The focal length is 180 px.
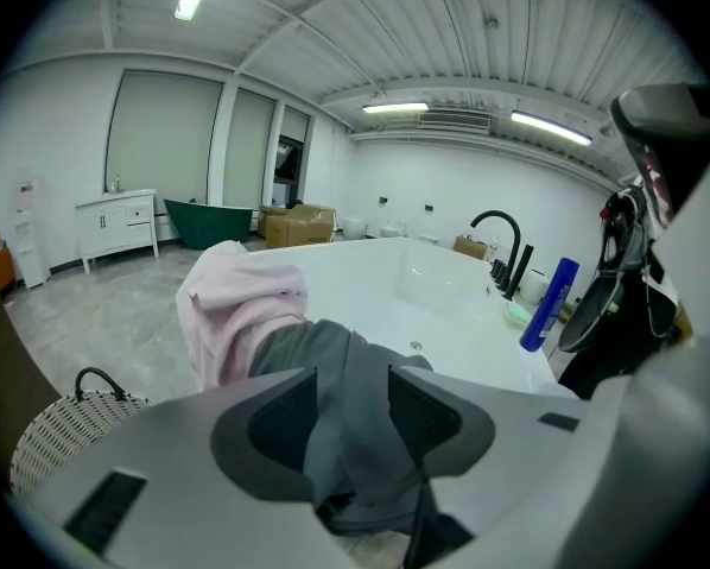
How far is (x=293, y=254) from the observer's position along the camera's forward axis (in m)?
0.58

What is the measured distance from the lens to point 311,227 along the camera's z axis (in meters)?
2.26

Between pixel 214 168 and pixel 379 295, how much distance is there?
3030 millimetres

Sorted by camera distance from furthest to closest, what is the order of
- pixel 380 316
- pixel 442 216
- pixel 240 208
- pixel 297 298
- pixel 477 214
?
1. pixel 442 216
2. pixel 477 214
3. pixel 240 208
4. pixel 380 316
5. pixel 297 298

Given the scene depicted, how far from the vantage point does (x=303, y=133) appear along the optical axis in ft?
9.85

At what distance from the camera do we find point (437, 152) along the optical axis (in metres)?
3.09

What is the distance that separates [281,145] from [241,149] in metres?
0.90

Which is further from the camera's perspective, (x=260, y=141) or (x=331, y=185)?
(x=331, y=185)

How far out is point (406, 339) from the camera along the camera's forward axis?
3.424 feet

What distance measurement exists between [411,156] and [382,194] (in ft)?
3.61

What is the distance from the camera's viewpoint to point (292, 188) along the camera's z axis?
3557 mm

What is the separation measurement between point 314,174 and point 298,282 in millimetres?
4052

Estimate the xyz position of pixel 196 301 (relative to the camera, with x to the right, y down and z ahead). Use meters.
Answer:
(-0.238, 0.026, 0.218)

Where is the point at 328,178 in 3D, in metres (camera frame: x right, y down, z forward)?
(-0.627, -2.496, 3.835)

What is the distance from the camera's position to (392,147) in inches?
140.30

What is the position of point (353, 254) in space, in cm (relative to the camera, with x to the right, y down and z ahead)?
(-0.9, -14.8, 88.0)

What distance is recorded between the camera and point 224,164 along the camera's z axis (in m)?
2.17

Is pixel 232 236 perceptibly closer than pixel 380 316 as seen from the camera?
No

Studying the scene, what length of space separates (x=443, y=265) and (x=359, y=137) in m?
4.12

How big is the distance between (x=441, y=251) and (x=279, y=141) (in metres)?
3.56

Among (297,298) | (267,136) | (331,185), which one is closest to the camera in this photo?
(297,298)

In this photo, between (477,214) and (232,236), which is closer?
(232,236)

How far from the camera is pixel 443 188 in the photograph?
326.9cm
